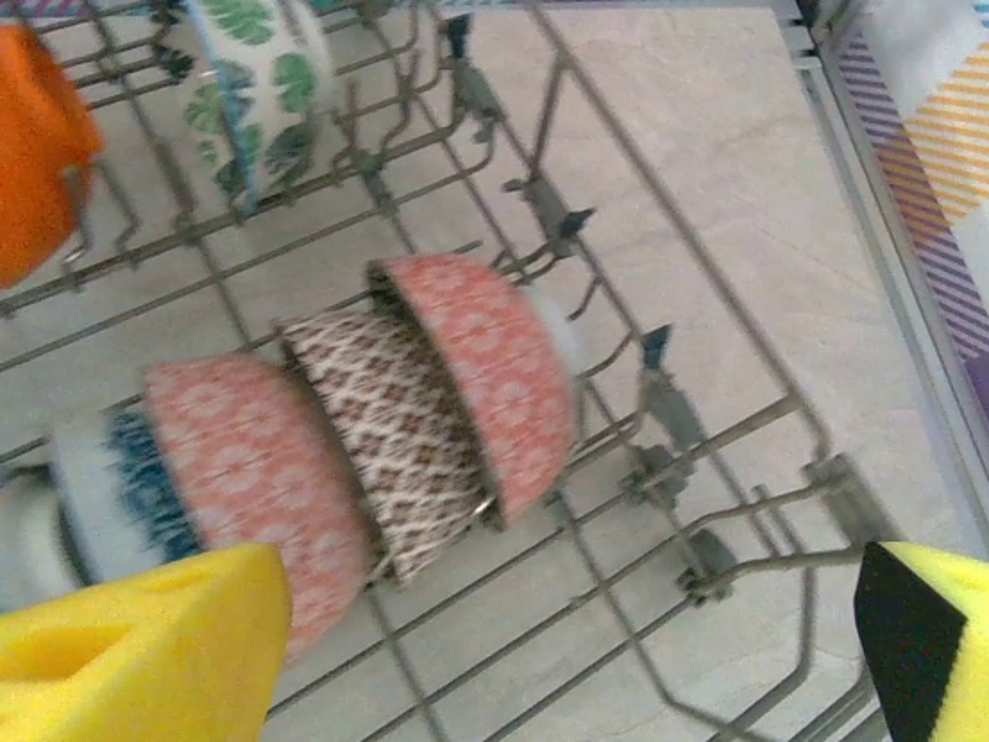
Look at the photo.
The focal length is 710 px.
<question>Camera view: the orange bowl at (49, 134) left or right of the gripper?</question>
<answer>Pretty sure it's left.</answer>
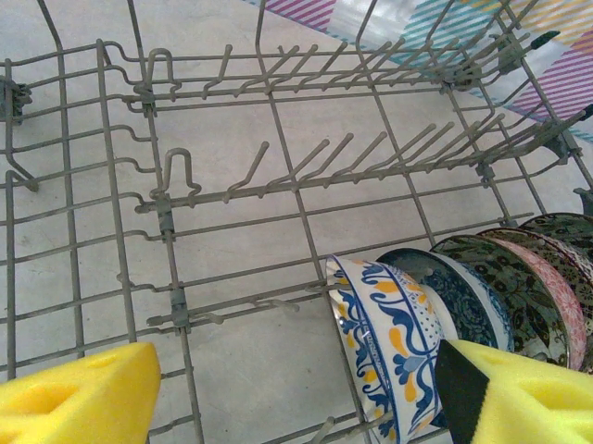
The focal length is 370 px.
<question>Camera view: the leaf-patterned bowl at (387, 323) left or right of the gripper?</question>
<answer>Pretty sure it's right.</answer>
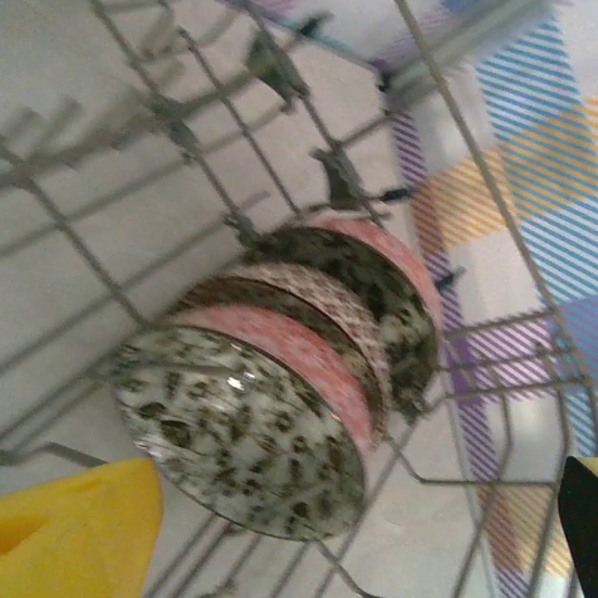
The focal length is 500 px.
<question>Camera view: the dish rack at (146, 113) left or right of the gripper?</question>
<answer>Pretty sure it's left.</answer>
